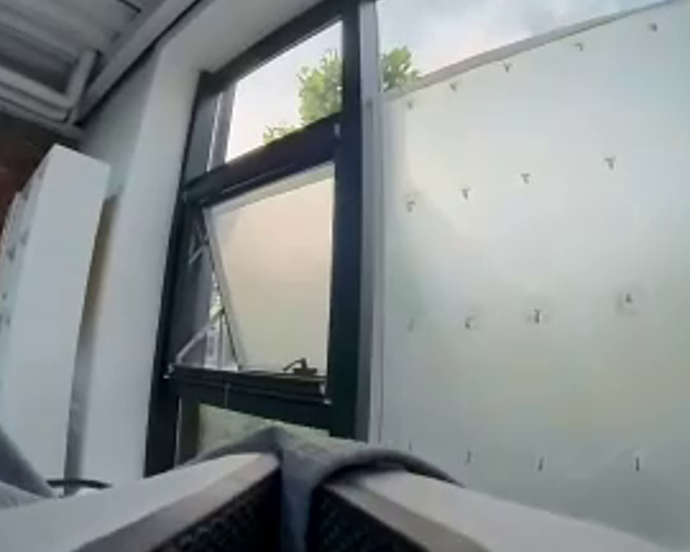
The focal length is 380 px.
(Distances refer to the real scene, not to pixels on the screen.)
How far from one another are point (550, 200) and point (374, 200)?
45.4 cm

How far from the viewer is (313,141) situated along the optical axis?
1212mm

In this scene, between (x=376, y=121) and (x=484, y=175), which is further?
(x=376, y=121)

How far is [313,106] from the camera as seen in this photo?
1383 mm

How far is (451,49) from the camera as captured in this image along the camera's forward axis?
3.481 ft

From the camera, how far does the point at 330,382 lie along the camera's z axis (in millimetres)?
966

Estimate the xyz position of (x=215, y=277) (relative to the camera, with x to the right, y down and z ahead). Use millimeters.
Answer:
(-571, 6, 1649)

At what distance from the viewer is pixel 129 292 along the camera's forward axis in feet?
4.542

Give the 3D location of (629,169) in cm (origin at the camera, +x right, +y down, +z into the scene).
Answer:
(62.2, -22.4, 73.9)

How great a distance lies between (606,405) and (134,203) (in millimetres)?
1668

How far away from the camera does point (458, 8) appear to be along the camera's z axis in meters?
1.068

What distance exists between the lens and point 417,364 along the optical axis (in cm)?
95.2

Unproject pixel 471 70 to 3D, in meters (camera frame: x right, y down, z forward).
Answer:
(0.369, -0.579, 1.010)

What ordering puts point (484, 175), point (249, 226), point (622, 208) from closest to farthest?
point (622, 208)
point (484, 175)
point (249, 226)

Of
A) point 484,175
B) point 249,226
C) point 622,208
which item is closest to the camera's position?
point 622,208

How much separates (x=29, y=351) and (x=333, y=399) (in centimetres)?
104.2

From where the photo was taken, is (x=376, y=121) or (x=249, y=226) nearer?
(x=376, y=121)

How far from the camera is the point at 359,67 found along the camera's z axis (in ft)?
3.705

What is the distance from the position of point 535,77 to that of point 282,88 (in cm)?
102.4

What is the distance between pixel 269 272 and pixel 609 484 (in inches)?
48.66

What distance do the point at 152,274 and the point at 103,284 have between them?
0.212 meters

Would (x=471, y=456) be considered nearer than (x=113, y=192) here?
Yes

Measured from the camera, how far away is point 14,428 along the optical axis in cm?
96.4
